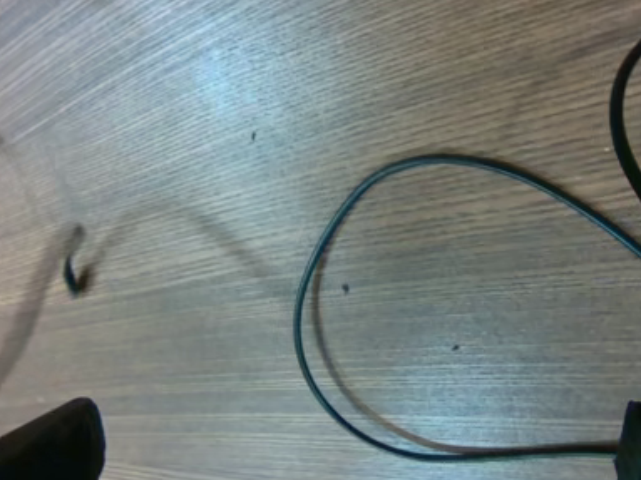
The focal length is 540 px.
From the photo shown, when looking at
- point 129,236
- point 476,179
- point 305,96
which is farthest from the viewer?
point 129,236

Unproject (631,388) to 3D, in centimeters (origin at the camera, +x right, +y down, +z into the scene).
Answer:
(11.5, 5.5, 19.1)

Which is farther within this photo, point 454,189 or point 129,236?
point 129,236

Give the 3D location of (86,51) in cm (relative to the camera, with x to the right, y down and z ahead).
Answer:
(-11.6, -9.5, 28.0)

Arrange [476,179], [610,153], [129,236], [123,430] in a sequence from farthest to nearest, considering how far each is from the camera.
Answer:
[123,430] > [129,236] > [476,179] > [610,153]

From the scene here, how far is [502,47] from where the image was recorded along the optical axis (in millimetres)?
178

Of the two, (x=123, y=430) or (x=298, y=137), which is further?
(x=123, y=430)

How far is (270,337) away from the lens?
276mm

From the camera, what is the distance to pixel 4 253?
1.238ft

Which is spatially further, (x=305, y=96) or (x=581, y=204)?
(x=305, y=96)

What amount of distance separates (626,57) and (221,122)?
0.168 meters

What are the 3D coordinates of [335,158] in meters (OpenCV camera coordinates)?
(0.007, -0.034, 0.225)

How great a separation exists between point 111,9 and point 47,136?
0.298ft

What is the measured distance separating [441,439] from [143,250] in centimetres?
18.3

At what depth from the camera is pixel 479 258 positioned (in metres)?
0.206

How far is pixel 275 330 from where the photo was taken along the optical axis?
27.3 centimetres

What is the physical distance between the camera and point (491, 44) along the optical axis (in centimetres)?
18.0

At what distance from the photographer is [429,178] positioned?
8.13 inches

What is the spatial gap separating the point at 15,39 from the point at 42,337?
193 millimetres

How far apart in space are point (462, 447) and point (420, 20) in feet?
0.588

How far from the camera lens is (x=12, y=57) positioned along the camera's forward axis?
31.1 cm

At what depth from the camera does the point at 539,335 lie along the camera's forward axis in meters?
0.203
